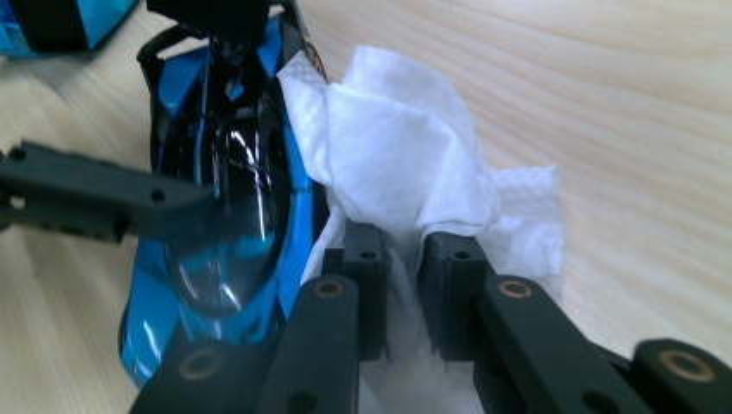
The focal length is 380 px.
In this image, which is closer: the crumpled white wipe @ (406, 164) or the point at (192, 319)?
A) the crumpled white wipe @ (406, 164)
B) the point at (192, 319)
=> A
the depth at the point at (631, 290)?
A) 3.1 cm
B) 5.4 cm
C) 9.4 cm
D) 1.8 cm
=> C
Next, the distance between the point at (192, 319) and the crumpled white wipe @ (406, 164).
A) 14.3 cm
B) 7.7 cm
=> B
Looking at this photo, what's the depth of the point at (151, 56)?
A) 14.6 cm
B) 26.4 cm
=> A
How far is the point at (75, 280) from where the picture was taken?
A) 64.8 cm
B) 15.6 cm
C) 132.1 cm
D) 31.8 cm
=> B
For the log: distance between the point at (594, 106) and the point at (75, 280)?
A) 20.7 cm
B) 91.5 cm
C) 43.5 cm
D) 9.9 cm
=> A
